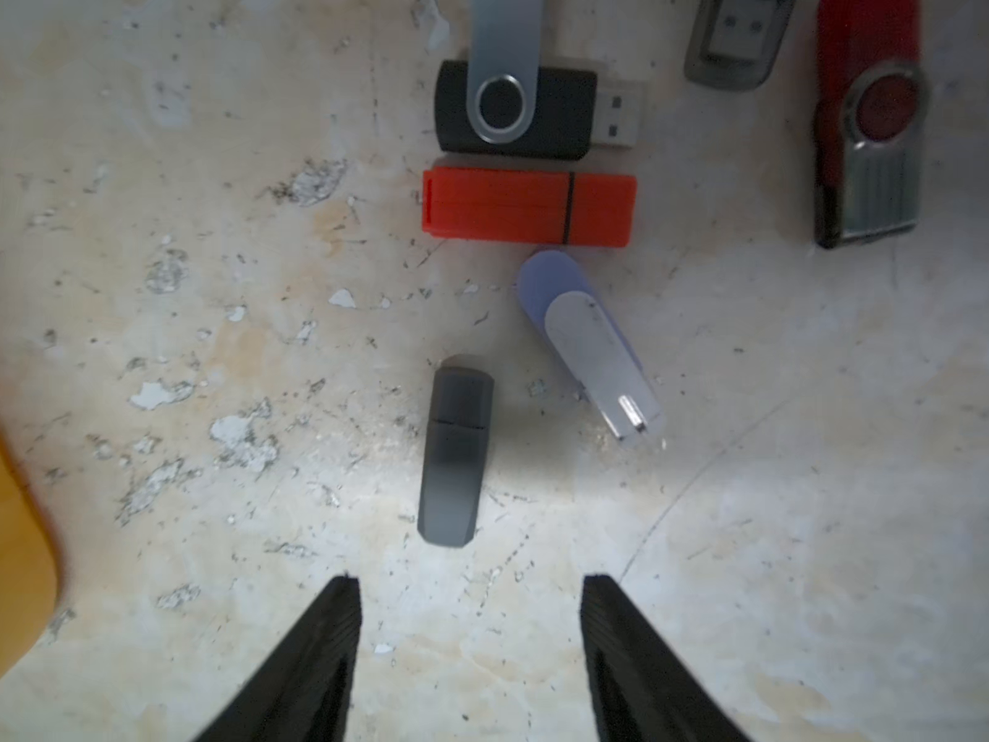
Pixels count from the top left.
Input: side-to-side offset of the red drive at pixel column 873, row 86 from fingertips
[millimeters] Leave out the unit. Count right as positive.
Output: 90
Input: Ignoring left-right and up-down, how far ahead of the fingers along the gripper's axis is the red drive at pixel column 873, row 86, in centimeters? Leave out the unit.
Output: 4.9
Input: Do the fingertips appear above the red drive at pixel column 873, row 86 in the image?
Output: no
